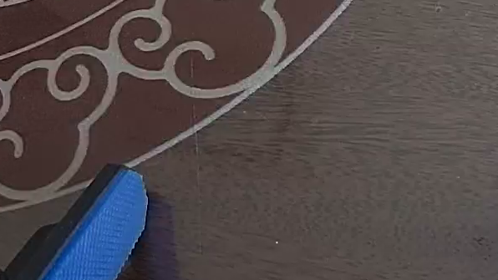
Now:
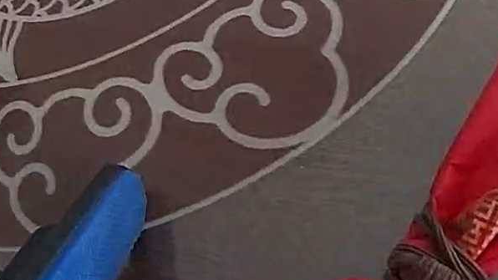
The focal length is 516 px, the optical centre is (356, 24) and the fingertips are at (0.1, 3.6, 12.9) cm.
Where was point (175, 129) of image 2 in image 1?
[129, 87]
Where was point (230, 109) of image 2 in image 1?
[178, 66]
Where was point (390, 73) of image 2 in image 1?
[324, 23]
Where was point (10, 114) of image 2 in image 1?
out of view
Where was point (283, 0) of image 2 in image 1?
out of view
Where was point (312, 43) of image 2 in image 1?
[252, 1]
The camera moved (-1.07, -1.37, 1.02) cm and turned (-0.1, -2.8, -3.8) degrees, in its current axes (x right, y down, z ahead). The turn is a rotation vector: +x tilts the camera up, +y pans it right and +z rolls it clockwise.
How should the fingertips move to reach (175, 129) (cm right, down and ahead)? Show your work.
Match in image 1: (129, 87)
Lens distortion: large, but it has little effect on this depth
Without the rotation = (129, 87) rotated by (0.1, 2.8, 3.8) degrees = (155, 71)
Disparity in y = 71 - 129 = -58 px
Pixels from centre = 71 - 24 = 47 px
Depth = (focal length × move down - pixels from centre × move ahead) / disparity = (516 × (-1.37) - 47 × 1.02) / (-58) = (-706.92 - 47.94) / (-58) = -754.86 / (-58) = 13.0 cm
Right of the camera ≈ -4.9 cm
Down from the camera ≈ 2.8 cm
Offset = (right, down, depth) - fingertips = (-4.9, 2.8, 13.0) - (0.1, 3.6, 12.9) = (-5.0, -0.8, 0.1) cm
Would the fingertips close on that exact spot? maybe
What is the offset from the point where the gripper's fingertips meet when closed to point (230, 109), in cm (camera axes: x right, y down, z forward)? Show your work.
Match in image 1: (178, 66)
Lens distortion: small
Without the rotation = (178, 66) rotated by (0.1, 2.8, 3.8) degrees = (203, 54)
Disparity in y = 54 - 109 = -55 px
Pixels from centre = 54 - 24 = 30 px
Depth = (focal length × move down - pixels from centre × move ahead) / disparity = (516 × (-1.37) - 30 × 1.02) / (-55) = (-706.92 - 30.6) / (-55) = -737.52 / (-55) = 13.4 cm
Right of the camera ≈ -3.4 cm
Down from the camera ≈ 2.3 cm
Offset = (right, down, depth) - fingertips = (-3.4, 2.3, 13.4) - (0.1, 3.6, 12.9) = (-3.5, -1.3, 0.5) cm
Would the fingertips close on that exact spot? maybe
